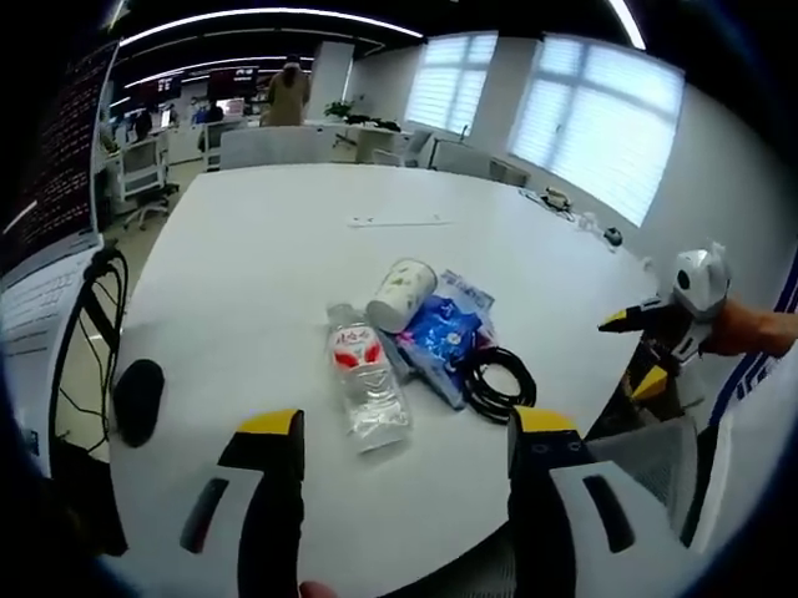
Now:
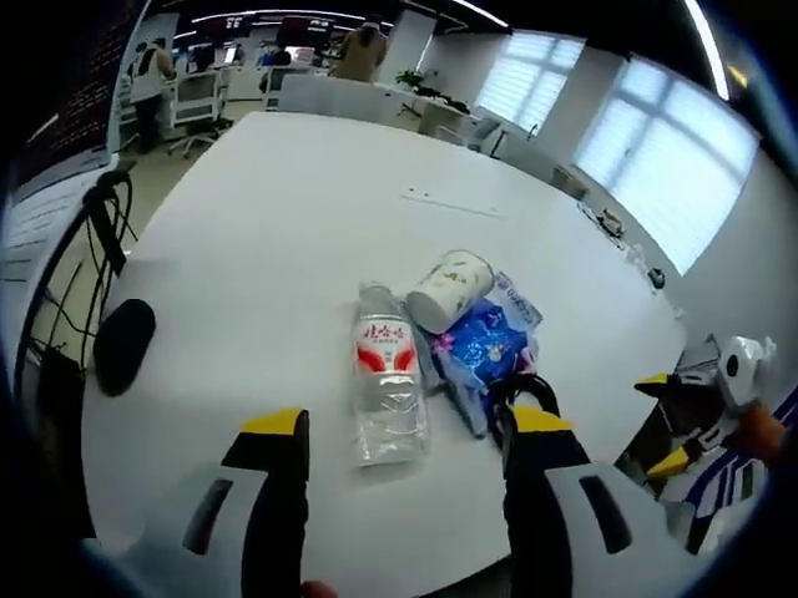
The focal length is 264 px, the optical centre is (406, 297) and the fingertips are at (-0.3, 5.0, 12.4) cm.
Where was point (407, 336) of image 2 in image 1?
[371, 336]
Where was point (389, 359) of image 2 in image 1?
[360, 355]
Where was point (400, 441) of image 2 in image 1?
[387, 423]
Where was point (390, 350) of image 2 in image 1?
[359, 349]
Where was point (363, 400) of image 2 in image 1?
[351, 398]
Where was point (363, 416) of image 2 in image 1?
[353, 411]
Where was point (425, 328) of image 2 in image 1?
[387, 330]
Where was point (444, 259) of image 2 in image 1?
[391, 270]
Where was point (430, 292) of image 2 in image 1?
[384, 298]
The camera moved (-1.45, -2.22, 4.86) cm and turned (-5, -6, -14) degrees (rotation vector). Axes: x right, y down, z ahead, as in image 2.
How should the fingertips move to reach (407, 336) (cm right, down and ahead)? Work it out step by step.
Match in image 1: (371, 336)
Lens distortion: small
Corrected for the turn = (371, 336) rotated by (5, 6, 14) degrees = (393, 307)
Shift in y = 307 − 336 = -29 px
Pixels from centre = 307 − 297 = 10 px
Depth = (focal length × move down − pixels from centre × move ahead) / shift = (264 × (-2.22) − 10 × 4.86) / (-29) = (-586.08 − 48.6) / (-29) = -634.68 / (-29) = 21.9 cm
Right of the camera = (x − centre x) × depth / focal length = (407 − 406) × 21.9 / 264 = 0.1 cm
Down from the camera = (y − centre y) × depth / focal length = (336 − 297) × 21.9 / 264 = 3.2 cm
Offset = (right, down, depth) − fingertips = (0.1, 3.2, 21.9) − (-0.3, 5.0, 12.4) = (0.4, -1.8, 9.5) cm
Between the fingers? no
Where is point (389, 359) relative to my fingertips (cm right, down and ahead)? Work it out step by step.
Match in image 1: (360, 355)
Lens distortion: small
Corrected for the turn = (360, 355) rotated by (5, 6, 14) degrees = (379, 322)
Shift in y = 322 − 359 = -37 px
Pixels from centre = 322 − 297 = 25 px
Depth = (focal length × move down − pixels from centre × move ahead) / shift = (264 × (-2.22) − 25 × 4.86) / (-37) = (-586.08 − 121.5) / (-37) = -707.58 / (-37) = 19.1 cm
Right of the camera = (x − centre x) × depth / focal length = (389 − 406) × 19.1 / 264 = -1.2 cm
Down from the camera = (y − centre y) × depth / focal length = (359 − 297) × 19.1 / 264 = 4.5 cm
Offset = (right, down, depth) − fingertips = (-1.2, 4.5, 19.1) − (-0.3, 5.0, 12.4) = (-0.9, -0.5, 6.7) cm
Between the fingers? no
